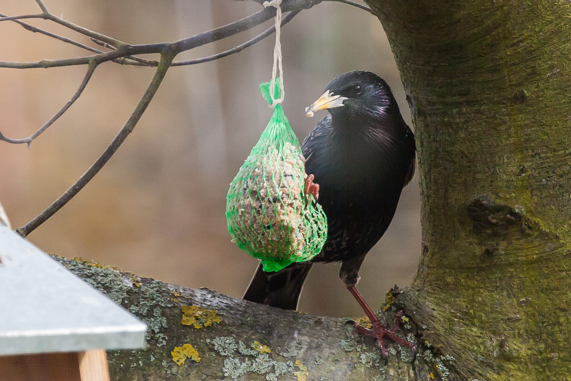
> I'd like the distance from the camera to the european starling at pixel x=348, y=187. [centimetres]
49.5
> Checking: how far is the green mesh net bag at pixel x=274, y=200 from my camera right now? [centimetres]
38.8
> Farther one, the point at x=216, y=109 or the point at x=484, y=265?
point at x=216, y=109
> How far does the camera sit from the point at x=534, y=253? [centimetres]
40.6
